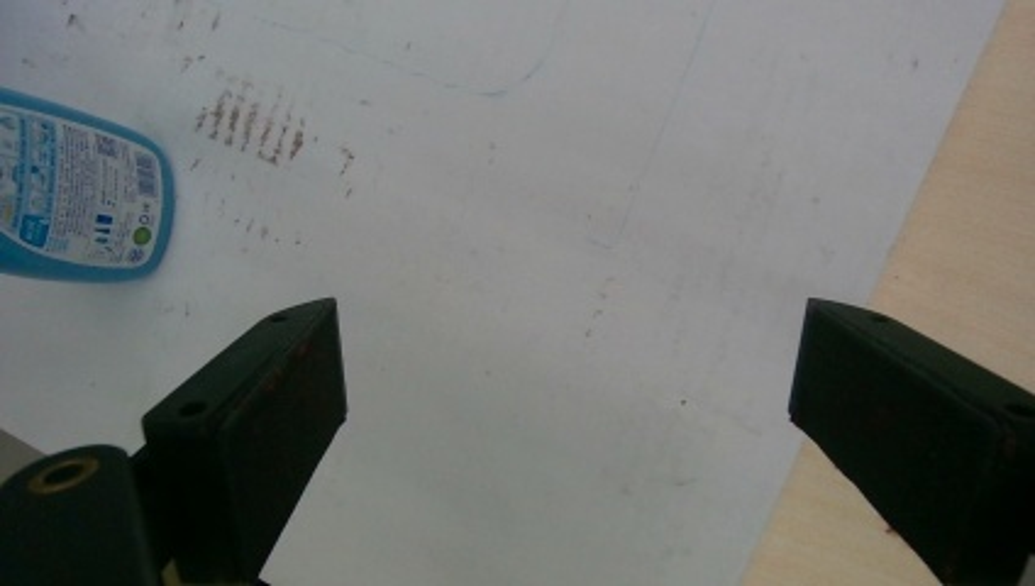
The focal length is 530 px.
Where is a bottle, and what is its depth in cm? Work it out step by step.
Location: (89, 201)
Opposite edges: (87, 115), (87, 279)
Span in pixels = 279 - 115 = 164 px
Physical span: about 8.4 cm
Distance = focal length * physical span / span in pixels = 530 * 8.4 / 164 = 27.1 cm
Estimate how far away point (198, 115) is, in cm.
31.9
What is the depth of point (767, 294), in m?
0.26
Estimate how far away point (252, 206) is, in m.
0.31
